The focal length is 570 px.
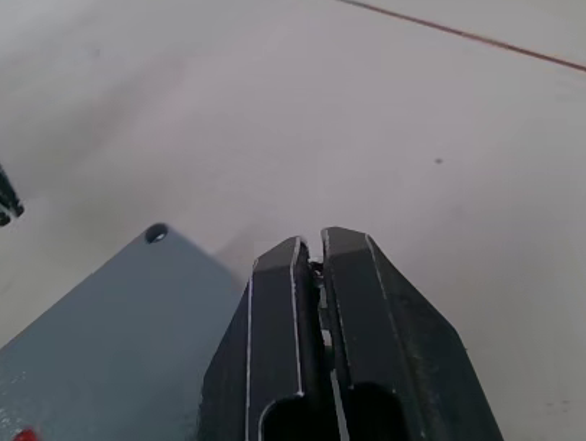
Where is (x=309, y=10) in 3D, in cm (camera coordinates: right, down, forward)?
(0.9, -11.5, 30.9)

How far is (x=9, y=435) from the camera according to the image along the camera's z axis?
113mm

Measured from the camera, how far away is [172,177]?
22.7 cm

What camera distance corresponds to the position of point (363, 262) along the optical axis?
0.263 ft

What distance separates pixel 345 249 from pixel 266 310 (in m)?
0.017

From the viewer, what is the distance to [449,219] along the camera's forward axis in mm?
193

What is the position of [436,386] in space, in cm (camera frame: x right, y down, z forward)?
(1.6, 1.8, 6.3)

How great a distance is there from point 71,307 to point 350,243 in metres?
0.081

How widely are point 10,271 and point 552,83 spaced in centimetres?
22.5

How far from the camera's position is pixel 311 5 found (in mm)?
313

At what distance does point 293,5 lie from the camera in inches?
12.43

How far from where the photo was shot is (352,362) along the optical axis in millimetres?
65

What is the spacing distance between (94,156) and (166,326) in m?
0.140

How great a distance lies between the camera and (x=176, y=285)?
0.134 metres

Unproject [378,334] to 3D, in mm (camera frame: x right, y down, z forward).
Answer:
(10, 14, 68)

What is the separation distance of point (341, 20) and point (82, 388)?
0.782ft

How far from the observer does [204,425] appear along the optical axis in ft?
0.210
